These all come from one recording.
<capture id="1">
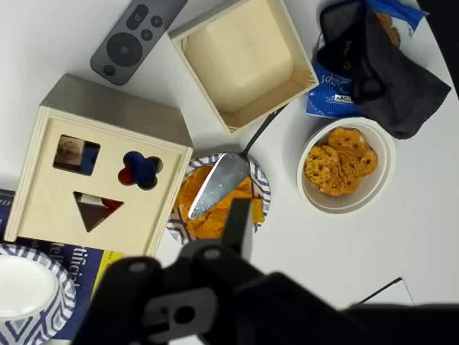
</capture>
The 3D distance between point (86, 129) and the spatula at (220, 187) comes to 22.1 centimeters.
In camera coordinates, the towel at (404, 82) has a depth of 51.7 centimeters.
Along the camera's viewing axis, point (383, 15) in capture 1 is 53.9 centimeters out.
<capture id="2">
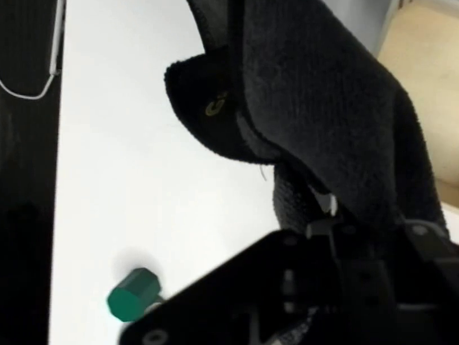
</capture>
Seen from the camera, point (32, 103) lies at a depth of 141.7 centimeters.
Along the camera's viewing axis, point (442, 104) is 31.0 centimeters out.
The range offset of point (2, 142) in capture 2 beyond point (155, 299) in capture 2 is 105.9 centimeters.
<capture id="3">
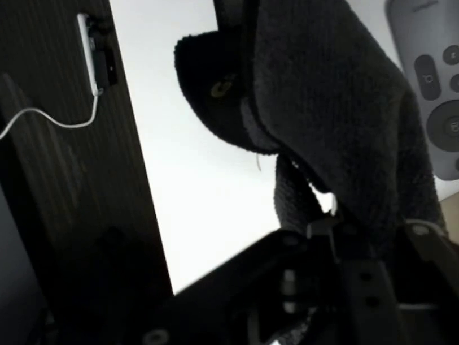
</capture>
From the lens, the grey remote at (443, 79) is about 26.5 centimeters away.
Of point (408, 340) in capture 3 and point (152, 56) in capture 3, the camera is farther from point (152, 56) in capture 3.
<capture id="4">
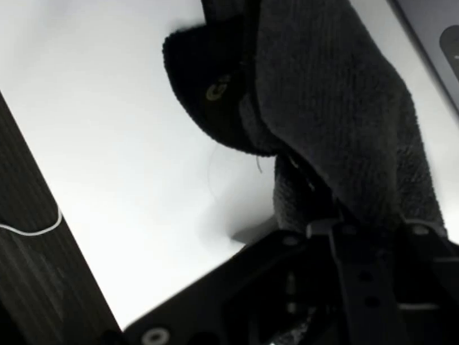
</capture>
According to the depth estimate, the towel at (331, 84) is 13.0 centimeters from the camera.
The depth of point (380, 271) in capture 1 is 73.4 centimeters.
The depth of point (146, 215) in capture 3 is 146.7 centimeters.
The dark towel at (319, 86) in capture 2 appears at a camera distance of 14.9 centimeters.
